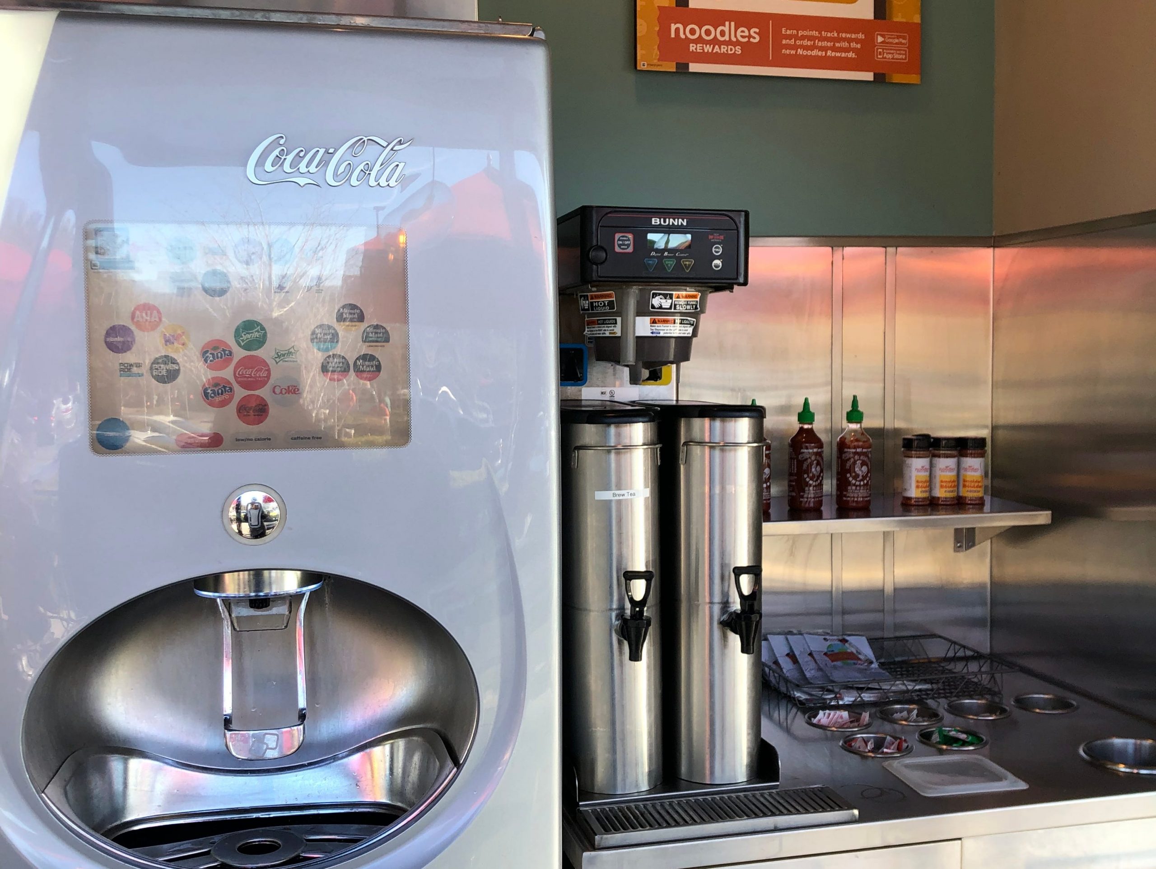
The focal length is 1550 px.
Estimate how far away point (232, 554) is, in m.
1.68
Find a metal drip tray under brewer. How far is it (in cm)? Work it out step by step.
Pixel: (706, 809)
Edge pixels: (570, 820), (857, 809)
Span in the image = √((857 - 570)² + (820 - 809)²) = 287 px
Actual span ≈ 38.7 cm
Distance from the camera = focal length · actual span / span in the image = 1550 · 38.7 / 287 = 209.0 cm
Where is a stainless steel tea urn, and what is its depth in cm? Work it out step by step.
Pixel: (610, 595)
Edge pixels: (607, 401), (614, 793)
Span in the image = √((614 - 607)² + (793 - 401)²) = 392 px
Actual span ≈ 53.3 cm
Distance from the camera = focal length · actual span / span in the image = 1550 · 53.3 / 392 = 210.8 cm
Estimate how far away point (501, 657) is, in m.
1.74
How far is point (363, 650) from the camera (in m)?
1.82
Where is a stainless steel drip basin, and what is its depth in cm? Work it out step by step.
Pixel: (245, 795)
Edge pixels: (48, 799), (453, 771)
Span in the image = √((453 - 48)² + (799 - 771)²) = 406 px
Actual span ≈ 46.7 cm
Distance from the camera = focal length · actual span / span in the image = 1550 · 46.7 / 406 = 178.3 cm
